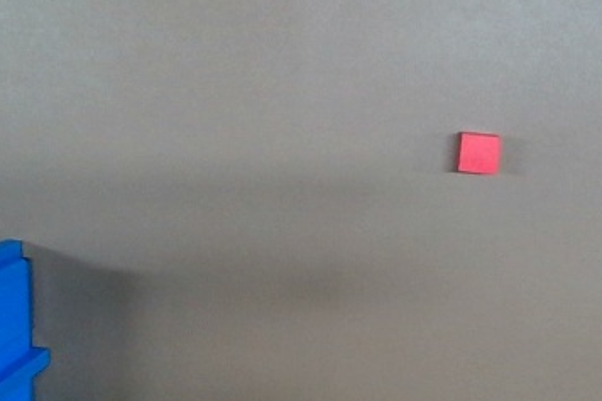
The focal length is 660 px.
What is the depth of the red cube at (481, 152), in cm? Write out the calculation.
Physical span ≈ 4.3 cm
Edge pixels: (456, 151), (501, 154)
Apparent span = √((501 - 456)² + (154 - 151)²) = 45 px
Distance from the camera = focal length · physical span / apparent span = 660 · 4.3 / 45 = 63.1 cm
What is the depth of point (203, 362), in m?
0.690
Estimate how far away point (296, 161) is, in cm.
64.7
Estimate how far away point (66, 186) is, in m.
0.662
